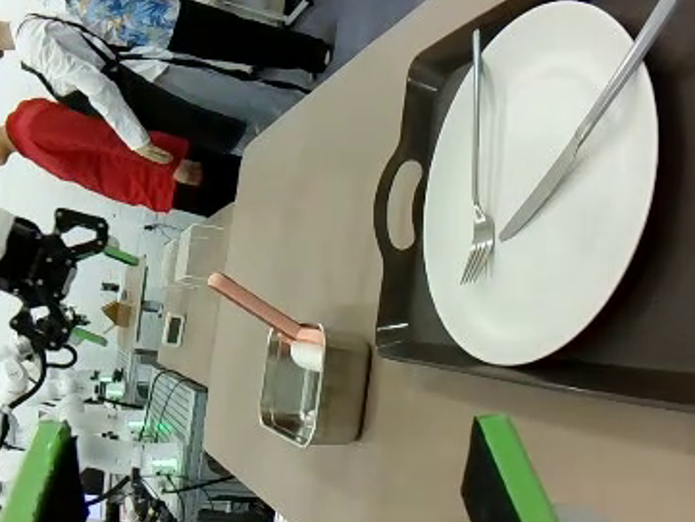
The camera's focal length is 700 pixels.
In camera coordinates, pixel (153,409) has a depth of 110.2 in.
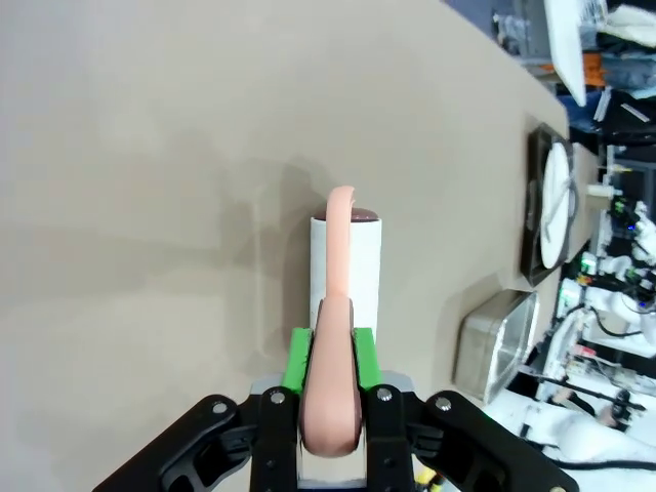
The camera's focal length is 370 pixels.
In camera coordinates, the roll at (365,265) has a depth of 8.1 in.
